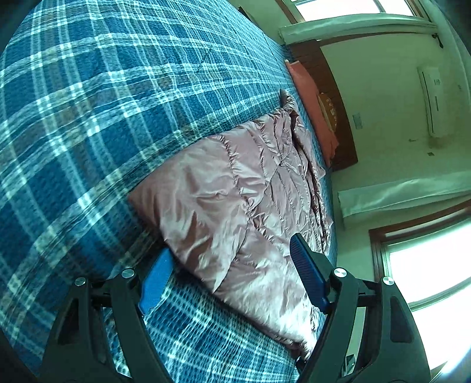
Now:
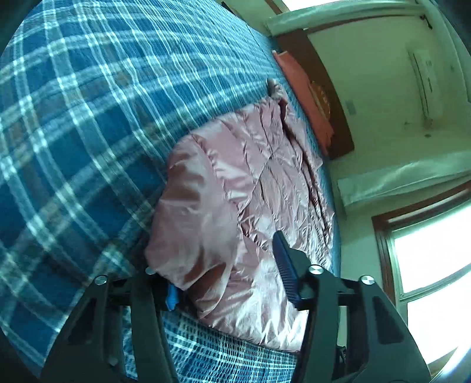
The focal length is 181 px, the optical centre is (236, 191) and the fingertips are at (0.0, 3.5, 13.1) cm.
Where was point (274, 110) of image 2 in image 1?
[286, 121]
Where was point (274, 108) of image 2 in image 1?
[286, 119]
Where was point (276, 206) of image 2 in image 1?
[282, 208]
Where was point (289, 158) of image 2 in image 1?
[296, 166]
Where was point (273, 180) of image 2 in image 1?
[281, 184]
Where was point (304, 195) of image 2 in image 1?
[307, 202]
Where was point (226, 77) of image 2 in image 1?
[246, 87]
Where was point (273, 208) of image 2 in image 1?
[280, 209]
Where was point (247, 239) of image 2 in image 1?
[258, 232]
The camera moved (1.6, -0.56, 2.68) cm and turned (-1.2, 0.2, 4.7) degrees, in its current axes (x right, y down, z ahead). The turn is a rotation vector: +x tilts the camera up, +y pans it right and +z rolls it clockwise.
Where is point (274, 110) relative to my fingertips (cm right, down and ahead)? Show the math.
Match in image 1: (286, 121)
Lens distortion: small
With the camera's turn undone = (286, 121) rotated by (1.2, -0.2, -4.7) degrees = (280, 113)
Parallax in x = 280 - 274 = 6 px, too small to triangulate
Depth ~ 28.3 cm
Right of the camera ~ 6.5 cm
Down from the camera ~ -13.7 cm
From the fingertips = (right, down, depth) - fingertips = (6.5, -13.7, 28.3) - (0.0, 3.5, 13.1) = (6.5, -17.2, 15.2) cm
Would the fingertips close on that exact spot? no
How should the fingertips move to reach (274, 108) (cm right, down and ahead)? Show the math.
Match in image 1: (286, 119)
Lens distortion: small
With the camera's turn undone = (286, 119) rotated by (1.2, -0.2, -4.7) degrees = (279, 111)
Parallax in x = 279 - 274 = 5 px, too small to triangulate
Depth ~ 28.5 cm
Right of the camera ~ 6.5 cm
Down from the camera ~ -14.2 cm
From the fingertips = (right, down, depth) - fingertips = (6.5, -14.2, 28.5) - (0.0, 3.5, 13.1) = (6.5, -17.7, 15.4) cm
Would the fingertips close on that exact spot? no
